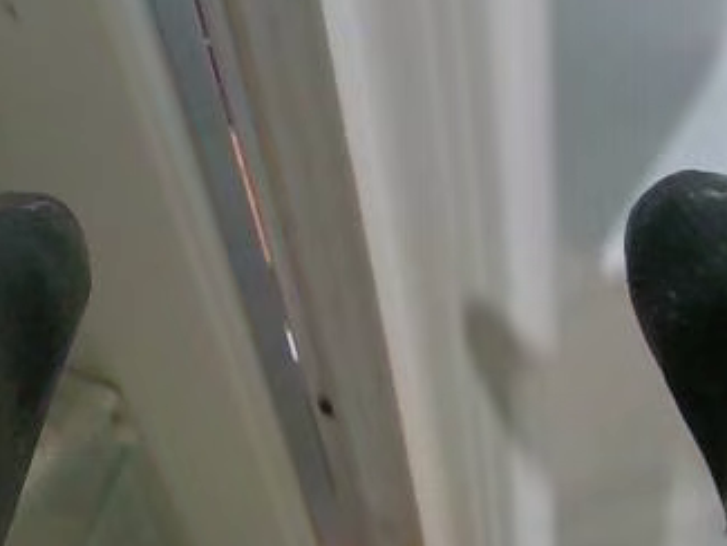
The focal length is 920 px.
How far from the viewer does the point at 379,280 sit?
296 millimetres

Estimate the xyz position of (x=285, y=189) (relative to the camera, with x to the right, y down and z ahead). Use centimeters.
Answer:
(-2.7, -2.8, 30.4)

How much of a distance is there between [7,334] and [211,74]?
0.664 ft

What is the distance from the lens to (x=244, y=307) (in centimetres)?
34.2

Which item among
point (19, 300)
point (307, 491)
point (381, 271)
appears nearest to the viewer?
point (19, 300)

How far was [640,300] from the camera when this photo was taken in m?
0.098

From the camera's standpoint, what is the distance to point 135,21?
0.259 m

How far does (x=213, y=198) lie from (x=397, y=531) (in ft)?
0.651

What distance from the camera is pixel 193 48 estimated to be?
0.855 ft

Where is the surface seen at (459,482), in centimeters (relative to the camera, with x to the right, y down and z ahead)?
(3.4, 7.4, 33.7)

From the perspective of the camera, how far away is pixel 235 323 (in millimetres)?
350

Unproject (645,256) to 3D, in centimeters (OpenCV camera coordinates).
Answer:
(2.9, -0.2, 9.7)

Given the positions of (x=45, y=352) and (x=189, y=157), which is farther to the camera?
(x=189, y=157)

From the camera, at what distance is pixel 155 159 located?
11.67 inches

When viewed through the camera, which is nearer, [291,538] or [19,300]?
[19,300]

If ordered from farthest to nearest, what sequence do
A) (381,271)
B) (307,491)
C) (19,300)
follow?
(307,491) > (381,271) > (19,300)

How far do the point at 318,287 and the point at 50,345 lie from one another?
24.5cm

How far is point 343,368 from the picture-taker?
14.26 inches

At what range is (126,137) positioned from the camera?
0.297 m

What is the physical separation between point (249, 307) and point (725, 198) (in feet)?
0.870

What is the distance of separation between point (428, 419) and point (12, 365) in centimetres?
26.1

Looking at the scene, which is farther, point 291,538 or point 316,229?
point 291,538
